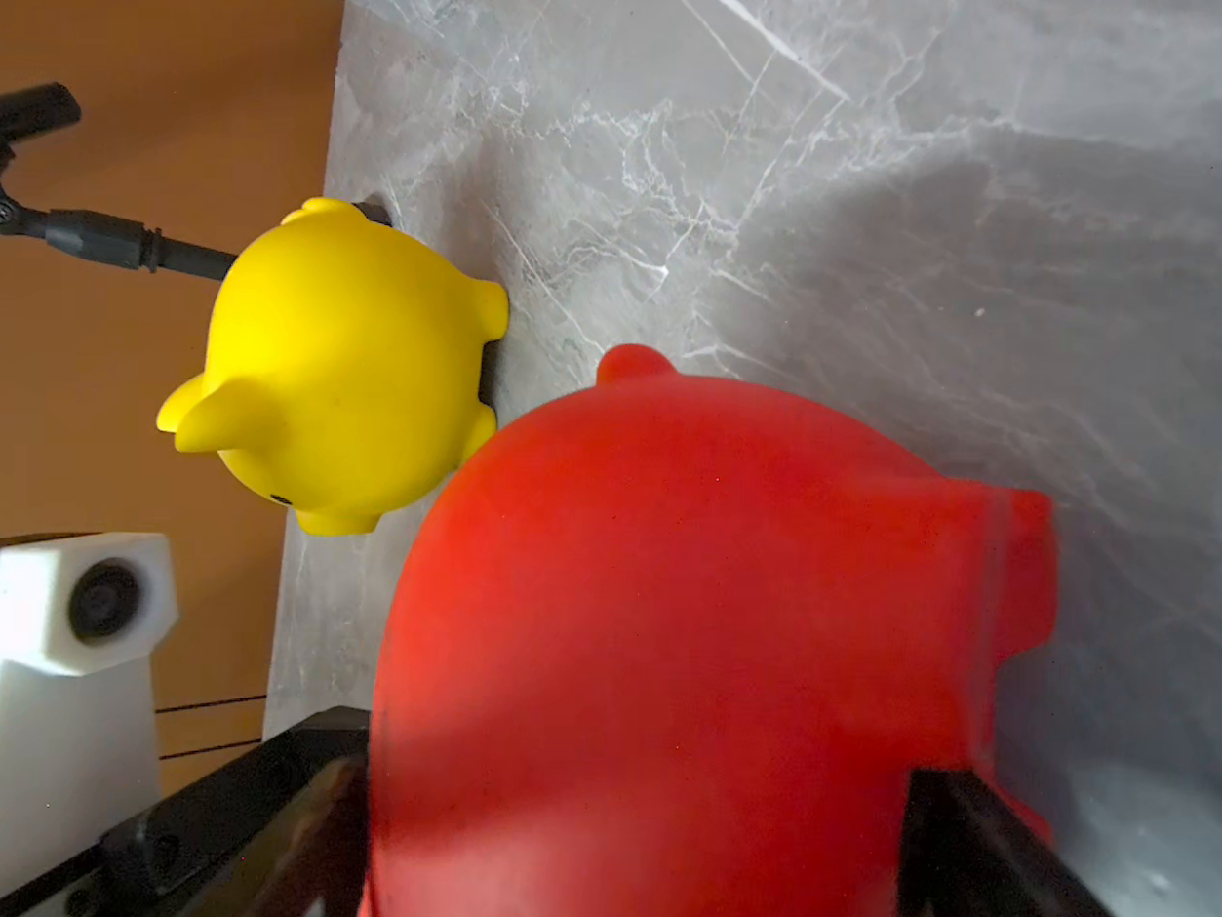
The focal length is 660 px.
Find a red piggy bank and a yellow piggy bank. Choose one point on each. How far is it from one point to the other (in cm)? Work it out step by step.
Red piggy bank: at (711, 614), depth: about 7.5 cm
Yellow piggy bank: at (334, 394), depth: about 22.7 cm
Offset in the image plane: about 11.9 cm
Depth offset = 22.7 - 7.5 = 15.2 cm
Total distance = sqrt(offset in the image plane^2 + depth offset^2) = sqrt(11.9^2 + 15.2^2) = 19.3 cm
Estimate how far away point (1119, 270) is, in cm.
11.7
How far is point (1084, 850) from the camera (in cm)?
11.2
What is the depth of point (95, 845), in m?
0.174
